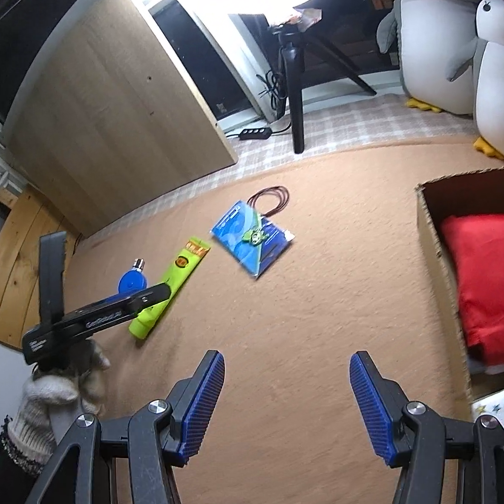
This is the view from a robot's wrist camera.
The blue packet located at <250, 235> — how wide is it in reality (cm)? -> 5.7 cm
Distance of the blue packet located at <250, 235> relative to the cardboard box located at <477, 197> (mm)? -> 235 mm
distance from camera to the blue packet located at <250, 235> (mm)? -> 291 mm
